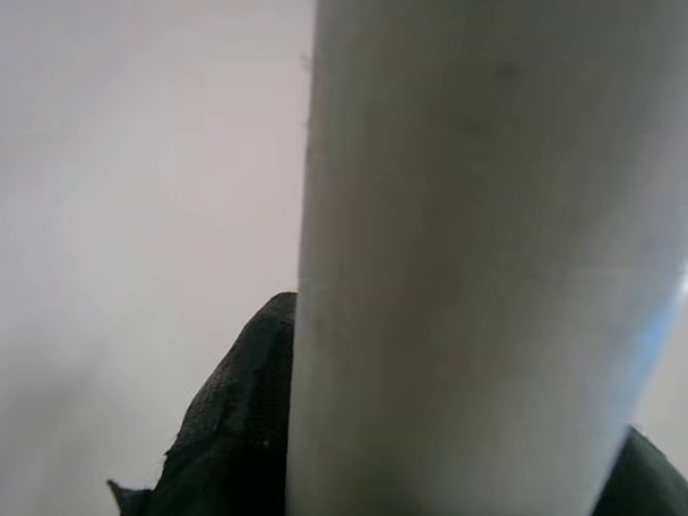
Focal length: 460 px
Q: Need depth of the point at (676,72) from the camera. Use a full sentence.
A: The camera is separated from the point at (676,72) by 48 millimetres.
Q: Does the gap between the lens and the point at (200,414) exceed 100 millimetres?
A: no
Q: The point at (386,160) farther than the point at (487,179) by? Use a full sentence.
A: Along the optical axis, the point at (386,160) lies beyond the point at (487,179) by 22 millimetres.
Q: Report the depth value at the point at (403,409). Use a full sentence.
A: From the lens, the point at (403,409) is about 50 millimetres away.
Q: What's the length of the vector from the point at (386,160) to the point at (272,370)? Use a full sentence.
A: The point at (272,370) lies at a distance from the point at (386,160) of about 35 millimetres.
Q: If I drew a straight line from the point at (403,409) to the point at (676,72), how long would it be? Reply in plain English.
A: Straight-line distance, the point at (403,409) to the point at (676,72): 47 millimetres.
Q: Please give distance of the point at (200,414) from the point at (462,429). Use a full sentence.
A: distance from the point at (200,414) to the point at (462,429) is roughly 34 millimetres
